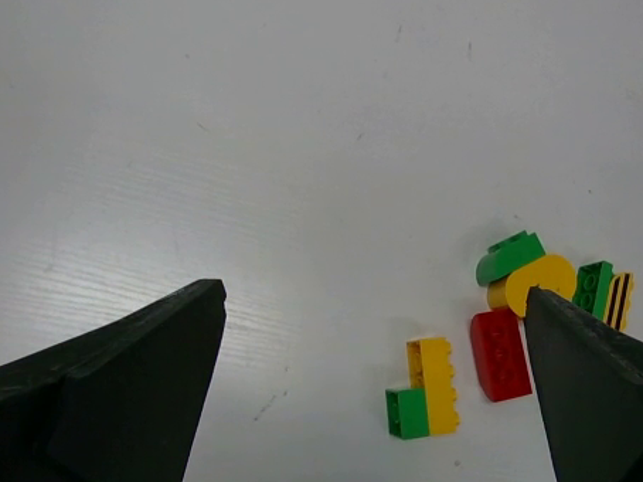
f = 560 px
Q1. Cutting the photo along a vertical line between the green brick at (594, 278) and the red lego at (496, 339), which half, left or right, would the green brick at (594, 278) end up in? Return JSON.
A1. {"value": "right"}

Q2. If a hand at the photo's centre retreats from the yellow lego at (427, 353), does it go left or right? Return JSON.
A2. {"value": "left"}

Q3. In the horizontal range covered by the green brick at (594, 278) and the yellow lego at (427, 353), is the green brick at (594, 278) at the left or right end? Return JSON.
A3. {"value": "right"}

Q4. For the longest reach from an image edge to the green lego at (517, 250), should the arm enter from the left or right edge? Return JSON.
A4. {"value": "left"}

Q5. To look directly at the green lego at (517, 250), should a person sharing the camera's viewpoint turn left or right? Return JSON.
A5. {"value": "right"}

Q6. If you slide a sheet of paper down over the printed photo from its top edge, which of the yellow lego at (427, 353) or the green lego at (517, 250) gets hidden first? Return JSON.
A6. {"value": "the green lego"}

